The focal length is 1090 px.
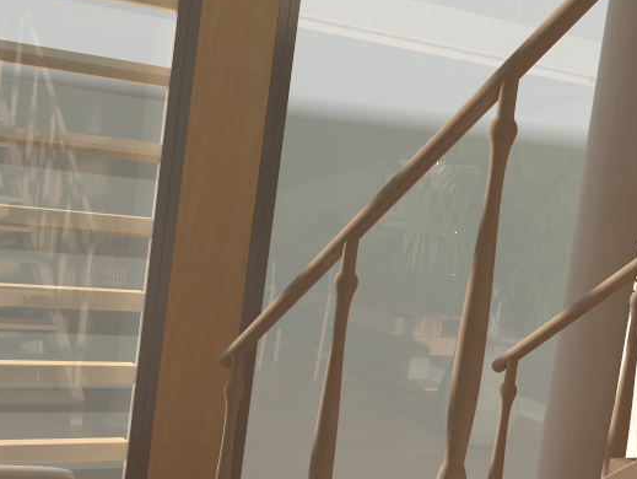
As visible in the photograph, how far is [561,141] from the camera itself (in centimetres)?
558

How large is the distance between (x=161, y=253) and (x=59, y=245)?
17.3 inches

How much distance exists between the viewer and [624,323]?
336 cm

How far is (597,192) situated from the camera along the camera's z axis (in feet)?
10.9

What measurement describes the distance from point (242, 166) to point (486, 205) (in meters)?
2.69

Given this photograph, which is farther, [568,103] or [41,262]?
[568,103]

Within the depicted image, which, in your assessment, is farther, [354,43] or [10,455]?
[354,43]

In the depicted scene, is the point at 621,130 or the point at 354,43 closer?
the point at 621,130

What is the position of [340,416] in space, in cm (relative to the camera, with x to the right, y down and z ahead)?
(10, 82, 505)

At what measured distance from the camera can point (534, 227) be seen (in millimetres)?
5555

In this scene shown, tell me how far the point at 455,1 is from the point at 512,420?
212 cm

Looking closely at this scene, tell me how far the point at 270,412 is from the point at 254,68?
151 cm

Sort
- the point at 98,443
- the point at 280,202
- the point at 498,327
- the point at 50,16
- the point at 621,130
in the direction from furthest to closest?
the point at 498,327 > the point at 280,202 > the point at 98,443 > the point at 50,16 > the point at 621,130

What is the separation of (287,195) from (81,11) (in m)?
1.19

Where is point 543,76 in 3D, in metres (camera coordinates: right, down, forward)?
(1.10, -0.80, 5.46)

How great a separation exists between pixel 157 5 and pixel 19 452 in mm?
1844

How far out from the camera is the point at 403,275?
16.9 ft

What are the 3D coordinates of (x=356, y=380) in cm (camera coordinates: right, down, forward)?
(18, 66, 507)

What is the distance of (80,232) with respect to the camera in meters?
4.23

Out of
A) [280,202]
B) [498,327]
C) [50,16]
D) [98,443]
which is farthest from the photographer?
[498,327]

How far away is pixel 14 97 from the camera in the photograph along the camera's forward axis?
4.02m

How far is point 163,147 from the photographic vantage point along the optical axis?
4.38 metres

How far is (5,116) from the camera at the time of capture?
4.02m
